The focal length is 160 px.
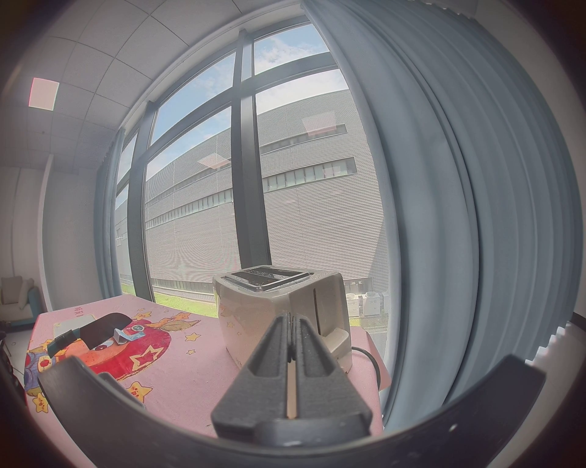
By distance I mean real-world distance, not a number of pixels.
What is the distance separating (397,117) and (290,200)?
51.4 centimetres

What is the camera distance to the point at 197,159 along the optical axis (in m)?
0.915

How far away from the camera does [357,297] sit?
0.631 meters

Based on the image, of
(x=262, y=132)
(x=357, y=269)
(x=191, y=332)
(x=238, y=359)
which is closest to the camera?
(x=238, y=359)

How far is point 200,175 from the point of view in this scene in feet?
2.985

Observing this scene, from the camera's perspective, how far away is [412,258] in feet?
1.137

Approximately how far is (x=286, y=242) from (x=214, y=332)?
18.63 inches

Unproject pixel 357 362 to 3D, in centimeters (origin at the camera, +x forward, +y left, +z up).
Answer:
(19.0, -9.9, -19.6)

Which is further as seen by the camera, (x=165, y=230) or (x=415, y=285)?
(x=165, y=230)

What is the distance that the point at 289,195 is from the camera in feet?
2.334

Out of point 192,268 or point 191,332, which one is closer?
point 191,332

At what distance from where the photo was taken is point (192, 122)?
0.907 m

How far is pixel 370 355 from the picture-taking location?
19.2 centimetres

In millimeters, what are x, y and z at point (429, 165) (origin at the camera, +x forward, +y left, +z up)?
(275, -314, 155)

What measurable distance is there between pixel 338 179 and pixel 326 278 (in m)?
0.563

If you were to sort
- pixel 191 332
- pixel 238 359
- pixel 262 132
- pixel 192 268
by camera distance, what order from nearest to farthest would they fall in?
pixel 238 359 < pixel 191 332 < pixel 262 132 < pixel 192 268

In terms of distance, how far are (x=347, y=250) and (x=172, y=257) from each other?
1.217 meters

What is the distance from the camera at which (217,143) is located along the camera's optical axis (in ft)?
2.807

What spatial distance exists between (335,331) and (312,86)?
100.0 cm

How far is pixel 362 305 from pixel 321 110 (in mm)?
915

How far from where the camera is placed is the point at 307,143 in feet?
2.203

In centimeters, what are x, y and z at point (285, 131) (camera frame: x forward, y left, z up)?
(70.4, 3.2, 50.2)

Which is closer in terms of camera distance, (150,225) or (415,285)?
(415,285)
